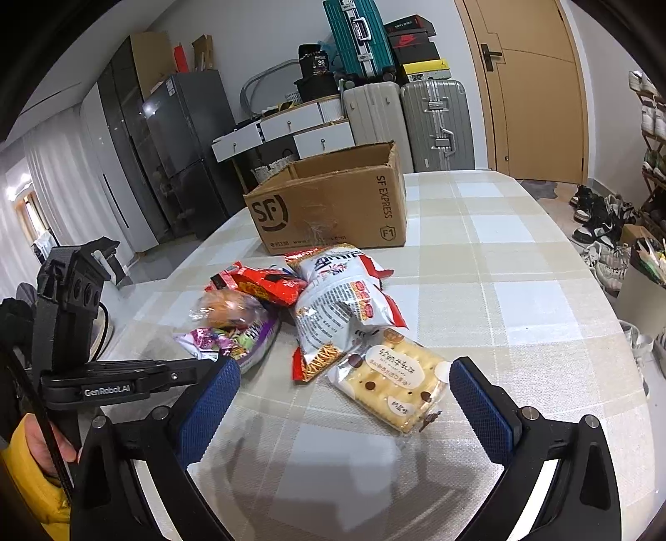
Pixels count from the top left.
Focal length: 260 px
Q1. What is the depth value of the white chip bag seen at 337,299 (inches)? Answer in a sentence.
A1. The distance from the camera to the white chip bag seen at 337,299 is 7.7 inches.

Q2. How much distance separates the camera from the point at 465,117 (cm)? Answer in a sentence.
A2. The point at 465,117 sits 109.1 centimeters from the camera.

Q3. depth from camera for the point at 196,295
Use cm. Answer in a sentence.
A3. The camera is separated from the point at 196,295 by 36.5 centimeters.

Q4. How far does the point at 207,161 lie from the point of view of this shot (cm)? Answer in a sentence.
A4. In this image, the depth of the point at 207,161 is roughly 166.7 centimeters.

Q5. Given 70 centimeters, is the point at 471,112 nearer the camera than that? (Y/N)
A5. N

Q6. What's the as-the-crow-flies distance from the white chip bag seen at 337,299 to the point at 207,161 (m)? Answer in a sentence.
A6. The distance of the white chip bag seen at 337,299 from the point at 207,161 is about 2.115 meters.

